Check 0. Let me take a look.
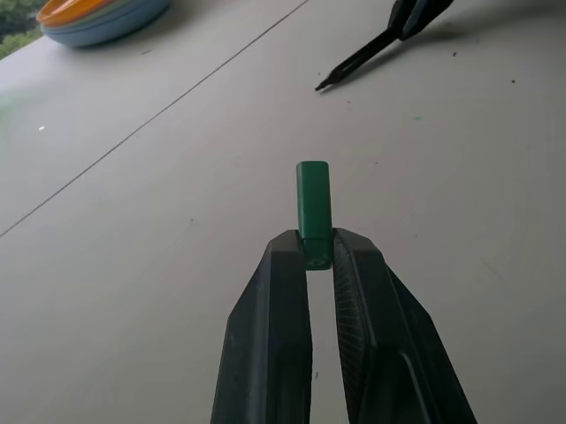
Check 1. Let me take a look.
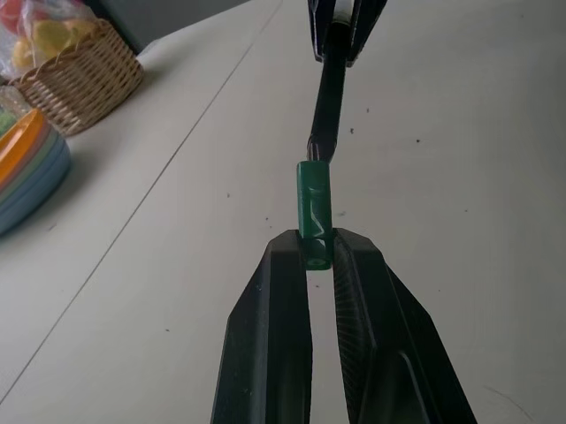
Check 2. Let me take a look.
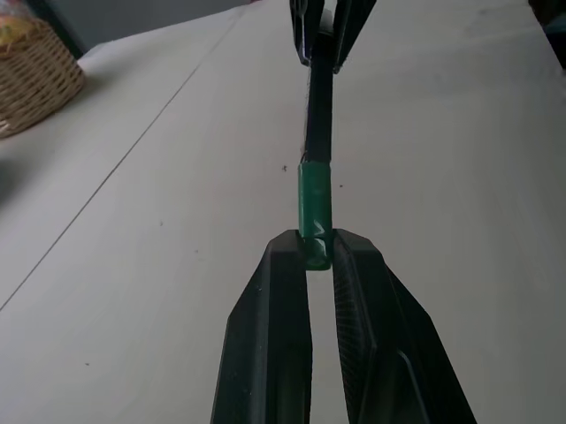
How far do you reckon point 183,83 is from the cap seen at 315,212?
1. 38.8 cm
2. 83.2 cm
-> 1
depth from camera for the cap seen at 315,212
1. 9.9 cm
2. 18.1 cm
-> 1
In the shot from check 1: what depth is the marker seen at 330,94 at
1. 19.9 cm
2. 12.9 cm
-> 2
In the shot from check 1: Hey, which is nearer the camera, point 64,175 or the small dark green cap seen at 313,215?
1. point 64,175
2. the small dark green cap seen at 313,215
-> 2
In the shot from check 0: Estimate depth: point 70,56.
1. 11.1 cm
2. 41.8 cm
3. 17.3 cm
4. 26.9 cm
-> 2
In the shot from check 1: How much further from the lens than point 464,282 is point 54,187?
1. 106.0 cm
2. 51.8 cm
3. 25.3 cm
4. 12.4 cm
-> 3
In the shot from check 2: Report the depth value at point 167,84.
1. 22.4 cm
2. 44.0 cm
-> 2
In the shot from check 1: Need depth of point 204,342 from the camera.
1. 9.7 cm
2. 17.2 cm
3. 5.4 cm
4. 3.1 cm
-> 2
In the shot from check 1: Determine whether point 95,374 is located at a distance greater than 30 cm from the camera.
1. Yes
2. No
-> 2
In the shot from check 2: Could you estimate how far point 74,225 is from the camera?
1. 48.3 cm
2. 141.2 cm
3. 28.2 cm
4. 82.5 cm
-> 3
